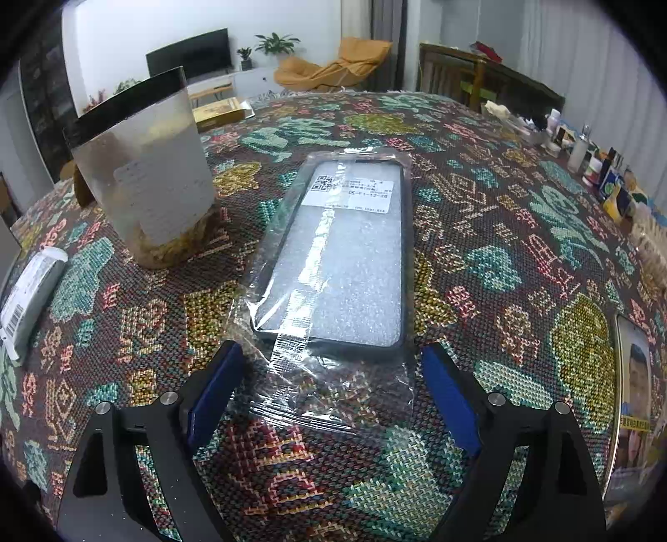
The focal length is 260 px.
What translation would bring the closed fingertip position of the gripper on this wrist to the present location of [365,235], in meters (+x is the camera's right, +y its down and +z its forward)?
(0.018, -0.060, 0.011)

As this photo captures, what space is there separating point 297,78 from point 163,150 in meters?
1.83

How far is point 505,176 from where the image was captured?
0.731 ft

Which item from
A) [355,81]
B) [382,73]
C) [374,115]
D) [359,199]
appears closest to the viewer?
[359,199]

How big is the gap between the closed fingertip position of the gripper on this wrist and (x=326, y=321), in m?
0.02

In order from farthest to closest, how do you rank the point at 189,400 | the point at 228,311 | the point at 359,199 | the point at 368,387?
1. the point at 359,199
2. the point at 228,311
3. the point at 368,387
4. the point at 189,400

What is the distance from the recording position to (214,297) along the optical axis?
132 millimetres

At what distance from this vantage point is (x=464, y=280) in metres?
0.14

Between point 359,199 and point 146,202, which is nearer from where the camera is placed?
point 146,202

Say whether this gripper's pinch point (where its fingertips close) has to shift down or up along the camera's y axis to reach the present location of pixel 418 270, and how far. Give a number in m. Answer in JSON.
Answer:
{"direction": "up", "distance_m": 0.041}

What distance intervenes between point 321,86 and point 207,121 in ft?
4.88

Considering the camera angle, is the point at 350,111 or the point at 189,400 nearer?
the point at 189,400

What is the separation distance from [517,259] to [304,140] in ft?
0.77

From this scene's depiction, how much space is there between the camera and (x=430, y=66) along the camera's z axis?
145.8 cm

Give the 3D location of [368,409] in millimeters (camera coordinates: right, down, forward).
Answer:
(16, 55, 96)

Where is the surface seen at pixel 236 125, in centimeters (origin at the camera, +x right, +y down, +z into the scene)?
(-13.4, -21.8, 30.6)

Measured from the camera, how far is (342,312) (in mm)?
116

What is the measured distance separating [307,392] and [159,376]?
0.252 ft

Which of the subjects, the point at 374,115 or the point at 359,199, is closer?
the point at 359,199

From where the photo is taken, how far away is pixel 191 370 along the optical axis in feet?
0.35

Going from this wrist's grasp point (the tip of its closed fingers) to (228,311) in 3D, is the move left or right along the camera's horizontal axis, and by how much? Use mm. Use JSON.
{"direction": "left", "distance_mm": 55}

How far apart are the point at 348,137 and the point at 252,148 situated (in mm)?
107

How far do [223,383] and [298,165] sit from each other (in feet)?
0.64

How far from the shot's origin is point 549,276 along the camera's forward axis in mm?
139

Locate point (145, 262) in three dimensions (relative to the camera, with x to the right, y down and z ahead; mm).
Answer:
(-125, -10, 142)

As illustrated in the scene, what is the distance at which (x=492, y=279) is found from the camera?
0.14m

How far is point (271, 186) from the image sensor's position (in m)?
0.20
